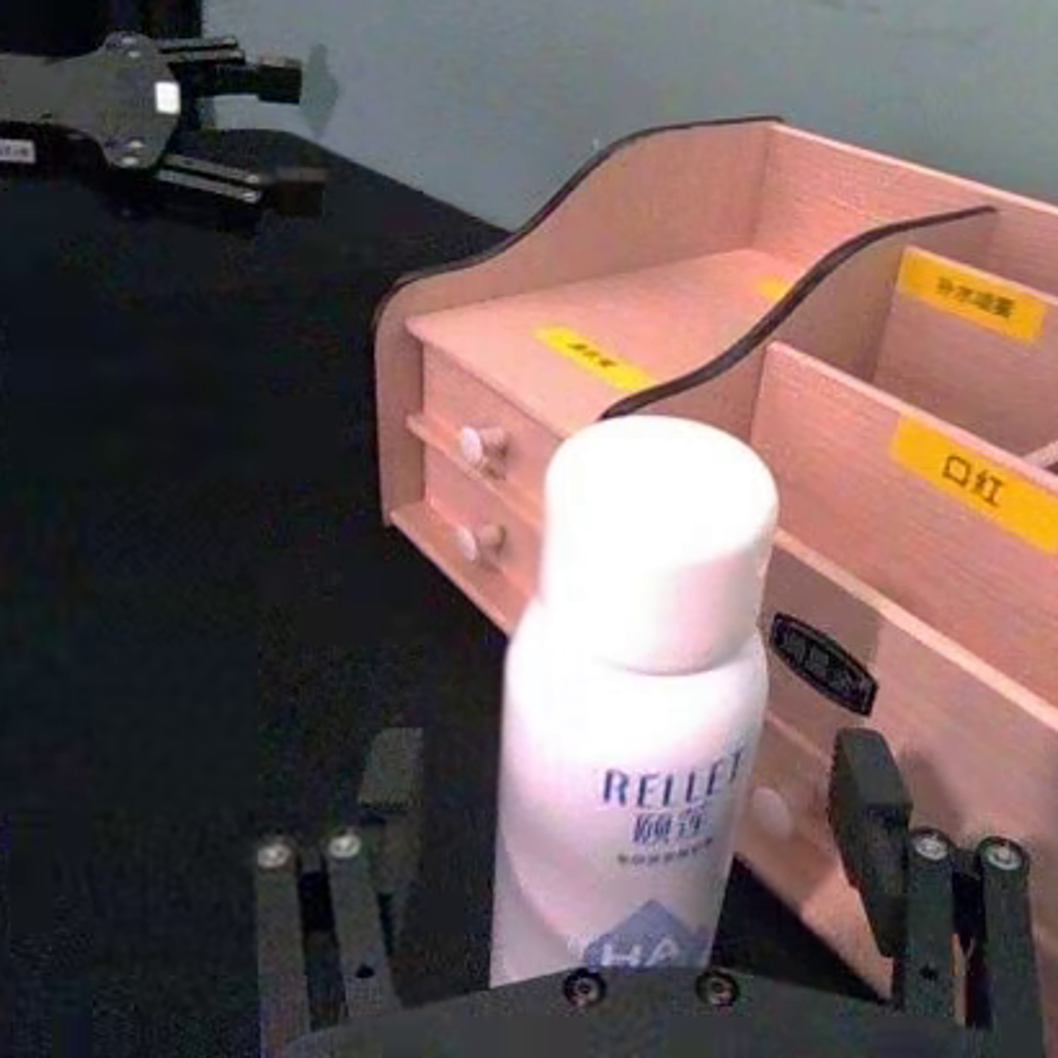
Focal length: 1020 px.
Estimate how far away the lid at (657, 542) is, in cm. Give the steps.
True span ≈ 3.9 cm
Edges: (649, 669), (666, 419)
Span in the image = √((666 − 649)² + (669 − 419)²) = 251 px
Distance = focal length × true span / span in the image = 1020 × 3.9 / 251 = 15.8 cm
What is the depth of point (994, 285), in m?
0.30
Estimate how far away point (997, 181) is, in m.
0.44
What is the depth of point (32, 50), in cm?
88.6
